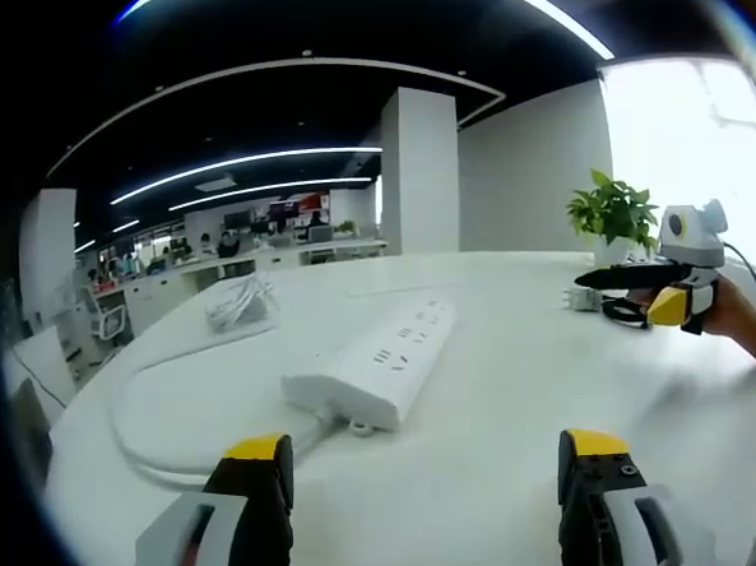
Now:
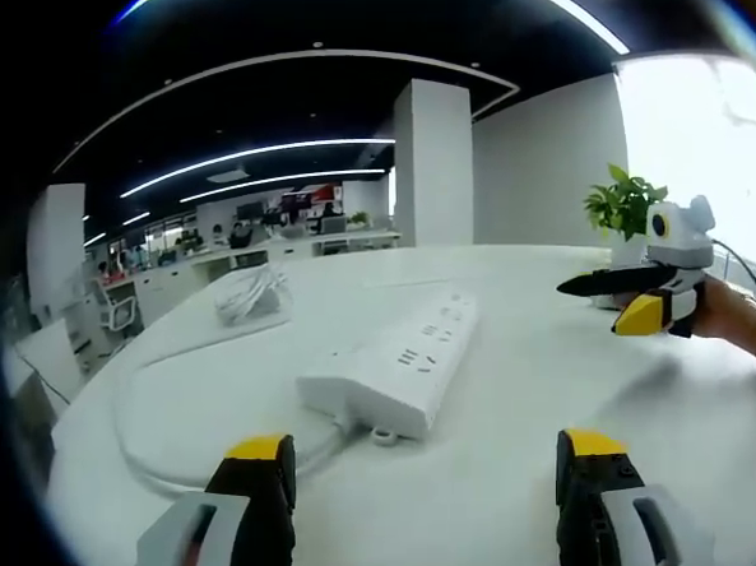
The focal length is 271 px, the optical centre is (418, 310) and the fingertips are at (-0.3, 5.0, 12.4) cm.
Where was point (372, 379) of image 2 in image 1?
[351, 377]
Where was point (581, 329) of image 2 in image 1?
[560, 330]
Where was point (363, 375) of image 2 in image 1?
[343, 373]
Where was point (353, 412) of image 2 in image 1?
[333, 406]
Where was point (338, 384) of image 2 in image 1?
[320, 382]
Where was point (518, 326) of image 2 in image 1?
[495, 329]
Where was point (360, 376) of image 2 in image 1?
[340, 374]
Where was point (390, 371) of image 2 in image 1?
[368, 369]
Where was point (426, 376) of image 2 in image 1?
[400, 374]
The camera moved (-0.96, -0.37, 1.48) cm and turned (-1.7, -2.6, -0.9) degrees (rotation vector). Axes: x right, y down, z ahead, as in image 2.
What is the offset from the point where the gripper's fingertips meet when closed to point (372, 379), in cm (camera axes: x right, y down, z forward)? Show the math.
In image 1: (351, 377)
Lens distortion: small
Without the rotation = (351, 377) rotated by (1.7, 2.6, 0.9) degrees = (363, 367)
Shift in y = 367 - 379 = -12 px
Pixels from centre = 367 - 310 = 57 px
Depth = (focal length × move down - pixels from centre × move ahead) / shift = (271 × (-0.37) - 57 × 1.48) / (-12) = (-100.27 - 84.36) / (-12) = -184.63 / (-12) = 15.4 cm
Right of the camera = (x - centre x) × depth / focal length = (372 - 418) × 15.4 / 271 = -2.6 cm
Down from the camera = (y - centre y) × depth / focal length = (379 - 310) × 15.4 / 271 = 3.9 cm
From the fingertips = (right, down, depth) - fingertips = (-2.6, 3.9, 15.4) - (-0.3, 5.0, 12.4) = (-2.3, -1.1, 3.0) cm
Between the fingers? no
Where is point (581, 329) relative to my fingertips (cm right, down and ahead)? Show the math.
In image 1: (560, 330)
Lens distortion: too large to triangulate
Estimated depth ≈ 27.2 cm
Right of the camera ≈ 18.9 cm
Down from the camera ≈ 2.2 cm
From the fingertips = (right, down, depth) - fingertips = (18.9, 2.2, 27.2) - (-0.3, 5.0, 12.4) = (19.2, -2.8, 14.8) cm
Between the fingers? no
